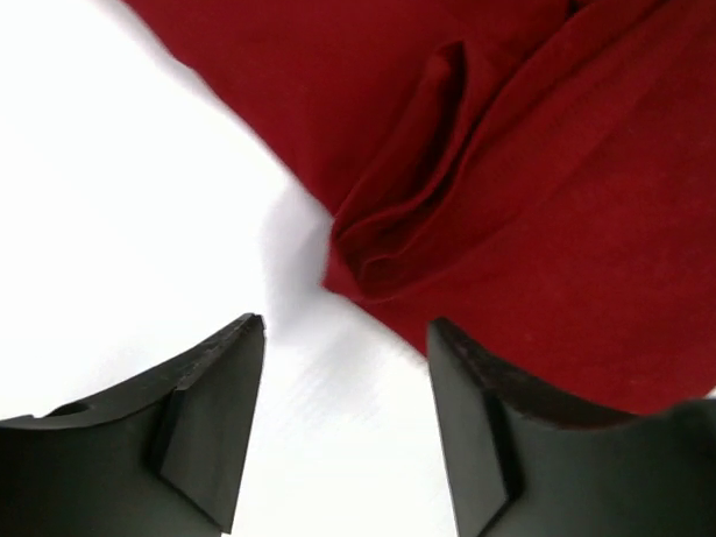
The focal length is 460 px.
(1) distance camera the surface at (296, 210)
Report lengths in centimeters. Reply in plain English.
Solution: The surface at (296, 210) sits 20.4 cm from the camera.
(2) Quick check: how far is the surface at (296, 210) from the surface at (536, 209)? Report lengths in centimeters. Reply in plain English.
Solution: The distance separating the surface at (296, 210) and the surface at (536, 209) is roughly 10.6 cm.
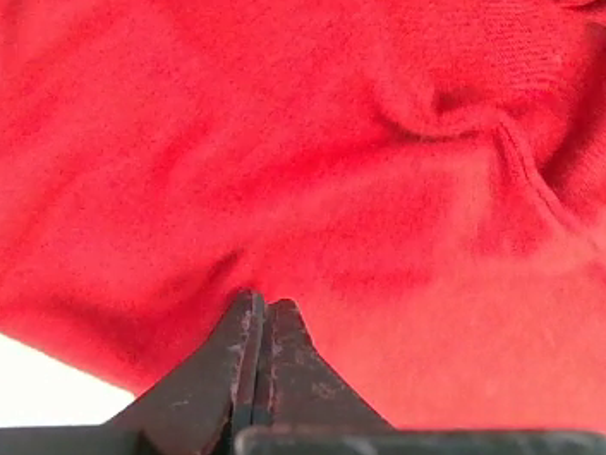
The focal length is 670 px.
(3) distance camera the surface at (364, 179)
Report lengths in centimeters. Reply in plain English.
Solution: The surface at (364, 179) sits 14.7 cm from the camera.
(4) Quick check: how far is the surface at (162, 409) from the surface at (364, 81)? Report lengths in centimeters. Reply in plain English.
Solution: The distance separating the surface at (162, 409) and the surface at (364, 81) is roughly 8.5 cm.
